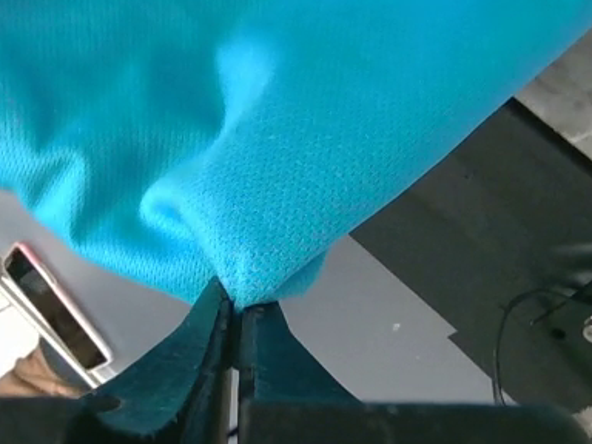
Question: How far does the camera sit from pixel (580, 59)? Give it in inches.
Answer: 9.2 in

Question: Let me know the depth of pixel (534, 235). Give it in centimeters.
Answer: 28.0 cm

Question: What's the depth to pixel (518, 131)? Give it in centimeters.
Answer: 26.0 cm

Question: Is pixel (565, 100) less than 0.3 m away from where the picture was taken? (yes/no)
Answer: yes

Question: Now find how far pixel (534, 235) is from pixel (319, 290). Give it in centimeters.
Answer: 14.2 cm

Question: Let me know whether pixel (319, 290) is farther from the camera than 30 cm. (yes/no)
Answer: yes

